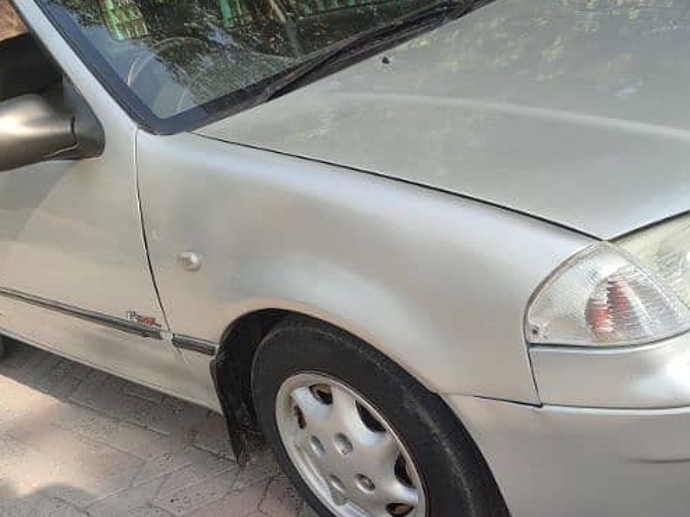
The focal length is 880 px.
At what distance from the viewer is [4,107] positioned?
2.47m

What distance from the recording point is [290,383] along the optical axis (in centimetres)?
233

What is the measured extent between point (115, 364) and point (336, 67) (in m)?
1.25

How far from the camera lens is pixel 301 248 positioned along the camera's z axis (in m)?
2.06

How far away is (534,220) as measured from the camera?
1.75 m

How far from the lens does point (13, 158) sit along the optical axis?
2459mm

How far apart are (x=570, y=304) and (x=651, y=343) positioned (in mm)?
164

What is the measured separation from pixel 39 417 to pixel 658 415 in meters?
3.03

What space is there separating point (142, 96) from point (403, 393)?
1.16m

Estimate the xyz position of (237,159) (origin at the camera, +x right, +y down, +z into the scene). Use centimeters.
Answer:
(-27, -25, 221)

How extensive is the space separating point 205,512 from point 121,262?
0.93 metres

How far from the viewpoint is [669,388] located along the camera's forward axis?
5.42 ft

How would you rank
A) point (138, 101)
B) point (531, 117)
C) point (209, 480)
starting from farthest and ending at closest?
point (209, 480), point (138, 101), point (531, 117)

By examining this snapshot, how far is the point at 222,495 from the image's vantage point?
118 inches

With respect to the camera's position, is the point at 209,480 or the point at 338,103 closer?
the point at 338,103

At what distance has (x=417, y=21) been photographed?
2.87 metres

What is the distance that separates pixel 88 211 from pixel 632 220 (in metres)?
1.60

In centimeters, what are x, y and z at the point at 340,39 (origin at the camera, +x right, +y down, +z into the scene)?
(-1, -69, 280)

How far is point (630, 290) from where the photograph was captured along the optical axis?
5.51ft

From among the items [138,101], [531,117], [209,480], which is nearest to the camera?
[531,117]

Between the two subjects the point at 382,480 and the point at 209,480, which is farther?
the point at 209,480

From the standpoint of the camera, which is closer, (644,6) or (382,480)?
(382,480)

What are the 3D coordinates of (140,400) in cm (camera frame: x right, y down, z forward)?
(-90, 63, 381)
